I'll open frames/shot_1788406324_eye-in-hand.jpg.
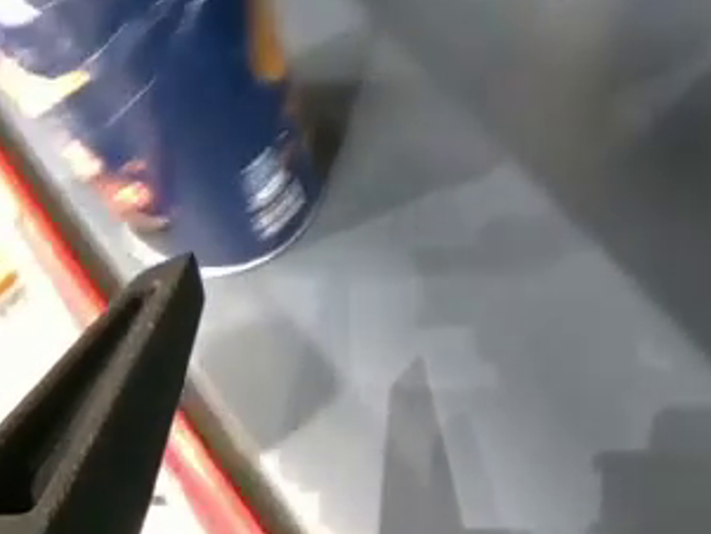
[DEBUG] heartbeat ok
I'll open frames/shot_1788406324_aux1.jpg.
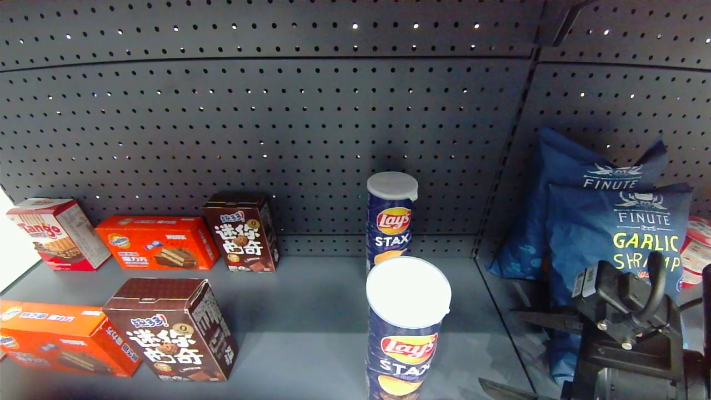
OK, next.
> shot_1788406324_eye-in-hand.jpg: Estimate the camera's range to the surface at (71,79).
15.5 cm.
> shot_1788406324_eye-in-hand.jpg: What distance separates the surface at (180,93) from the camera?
16.7 cm.
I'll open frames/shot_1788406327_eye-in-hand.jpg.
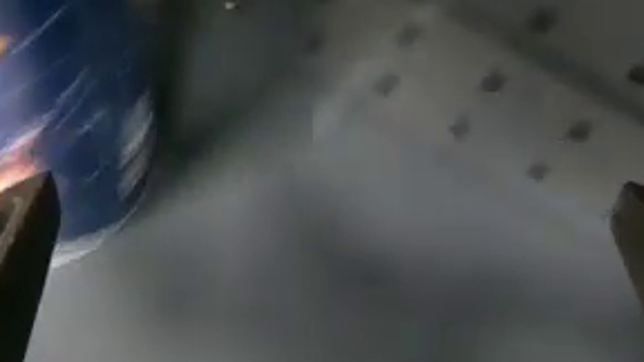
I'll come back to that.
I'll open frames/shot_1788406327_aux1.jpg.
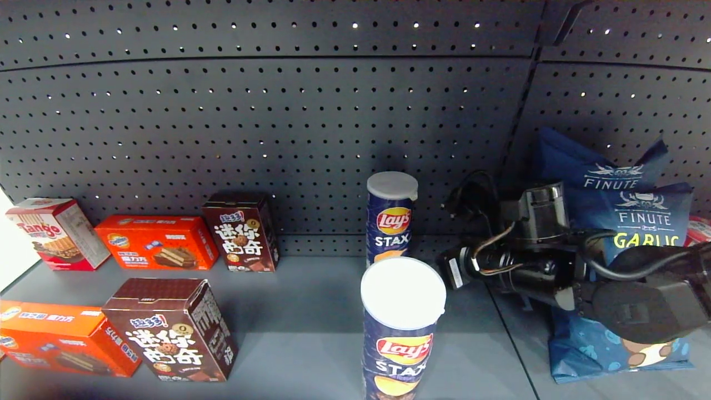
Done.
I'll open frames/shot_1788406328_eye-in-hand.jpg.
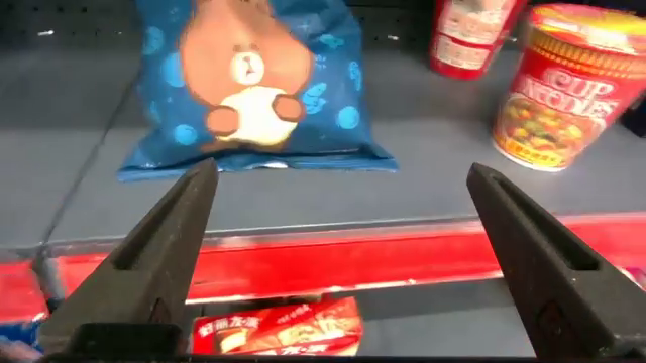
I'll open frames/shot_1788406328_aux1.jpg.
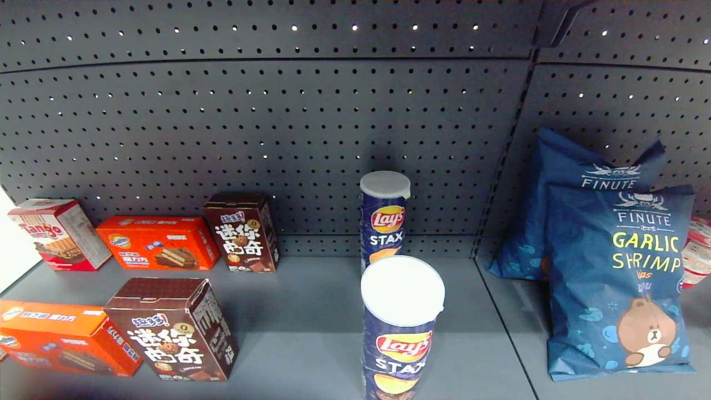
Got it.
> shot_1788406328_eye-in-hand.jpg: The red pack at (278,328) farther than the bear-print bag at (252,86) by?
25.8 cm.
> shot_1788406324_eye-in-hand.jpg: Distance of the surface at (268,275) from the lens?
25.3 cm.
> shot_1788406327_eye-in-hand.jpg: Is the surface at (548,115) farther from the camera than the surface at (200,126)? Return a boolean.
False
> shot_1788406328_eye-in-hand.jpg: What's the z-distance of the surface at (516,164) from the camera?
28.7 cm.
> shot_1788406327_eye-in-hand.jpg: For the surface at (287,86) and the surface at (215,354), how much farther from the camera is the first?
3.4 cm.
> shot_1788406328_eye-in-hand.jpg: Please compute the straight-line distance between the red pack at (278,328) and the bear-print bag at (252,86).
38.5 cm.
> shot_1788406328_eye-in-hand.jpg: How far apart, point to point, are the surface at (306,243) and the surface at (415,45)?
35.8 cm.
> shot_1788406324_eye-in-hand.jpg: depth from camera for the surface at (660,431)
21.9 cm.
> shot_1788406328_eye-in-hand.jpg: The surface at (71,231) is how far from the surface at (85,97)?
16.4 cm.
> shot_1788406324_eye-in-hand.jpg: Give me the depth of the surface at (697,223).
24.5 cm.
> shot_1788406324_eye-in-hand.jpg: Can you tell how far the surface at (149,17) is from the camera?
14.6 cm.
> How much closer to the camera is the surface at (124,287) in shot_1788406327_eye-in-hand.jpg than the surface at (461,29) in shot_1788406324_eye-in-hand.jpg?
8.0 cm.
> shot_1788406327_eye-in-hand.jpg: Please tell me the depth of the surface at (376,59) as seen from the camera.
21.6 cm.
